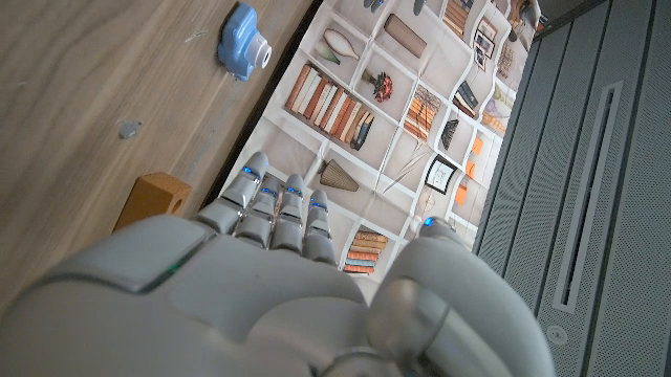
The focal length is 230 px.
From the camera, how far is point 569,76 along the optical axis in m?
1.52

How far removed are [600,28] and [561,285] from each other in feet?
5.13

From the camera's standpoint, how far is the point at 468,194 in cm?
85.6

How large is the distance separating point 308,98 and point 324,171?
0.20 meters

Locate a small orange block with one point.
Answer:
(158, 199)

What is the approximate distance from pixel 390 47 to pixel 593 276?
1.28m

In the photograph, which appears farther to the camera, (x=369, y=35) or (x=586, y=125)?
(x=586, y=125)

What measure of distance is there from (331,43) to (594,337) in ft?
4.85

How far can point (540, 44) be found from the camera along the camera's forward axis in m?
1.85

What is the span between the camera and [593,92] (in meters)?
1.36

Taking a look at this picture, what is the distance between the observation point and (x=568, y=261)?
1131 millimetres

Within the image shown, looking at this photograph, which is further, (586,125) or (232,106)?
(586,125)

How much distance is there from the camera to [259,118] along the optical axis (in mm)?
668

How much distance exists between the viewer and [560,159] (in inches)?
53.53

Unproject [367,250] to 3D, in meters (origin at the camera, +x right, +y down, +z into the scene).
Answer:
(0.115, 0.165, 0.733)

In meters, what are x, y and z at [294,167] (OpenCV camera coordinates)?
(-0.105, -0.072, 0.663)

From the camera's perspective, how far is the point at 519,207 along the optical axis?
4.731 ft

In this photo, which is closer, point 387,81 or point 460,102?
point 387,81
